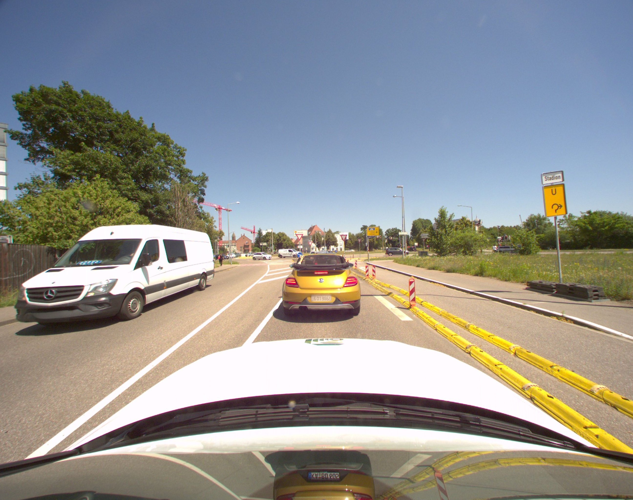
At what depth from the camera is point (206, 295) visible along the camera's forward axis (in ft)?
29.2

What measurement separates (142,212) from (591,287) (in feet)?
85.4

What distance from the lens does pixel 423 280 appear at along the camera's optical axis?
1161 centimetres

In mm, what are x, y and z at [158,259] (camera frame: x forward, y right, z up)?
(6806, -4676, -307)

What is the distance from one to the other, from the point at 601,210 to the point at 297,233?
6448 cm

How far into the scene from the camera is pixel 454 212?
27.4 m

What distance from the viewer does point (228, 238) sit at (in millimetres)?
38711

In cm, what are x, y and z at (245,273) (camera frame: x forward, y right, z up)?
(1827, -584, -192)

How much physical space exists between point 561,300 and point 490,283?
292 centimetres

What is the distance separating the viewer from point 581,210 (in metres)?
48.7

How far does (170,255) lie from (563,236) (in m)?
77.4

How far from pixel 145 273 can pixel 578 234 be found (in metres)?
79.5

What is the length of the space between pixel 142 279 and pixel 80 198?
42.7ft

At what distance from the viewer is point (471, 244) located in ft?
91.1

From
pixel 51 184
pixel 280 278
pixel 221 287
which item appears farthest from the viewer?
pixel 51 184

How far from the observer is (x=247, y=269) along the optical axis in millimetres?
23935

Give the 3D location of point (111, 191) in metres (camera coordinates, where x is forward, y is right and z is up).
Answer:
(15.45, -13.64, 3.68)

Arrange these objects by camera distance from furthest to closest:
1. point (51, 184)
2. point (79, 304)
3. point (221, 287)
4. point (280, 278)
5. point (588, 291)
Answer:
point (51, 184), point (280, 278), point (221, 287), point (588, 291), point (79, 304)

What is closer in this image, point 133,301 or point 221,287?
point 133,301

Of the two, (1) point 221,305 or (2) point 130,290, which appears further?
(1) point 221,305

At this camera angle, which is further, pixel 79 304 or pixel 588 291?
pixel 588 291

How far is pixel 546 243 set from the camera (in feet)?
187

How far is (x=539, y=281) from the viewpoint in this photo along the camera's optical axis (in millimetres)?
7377
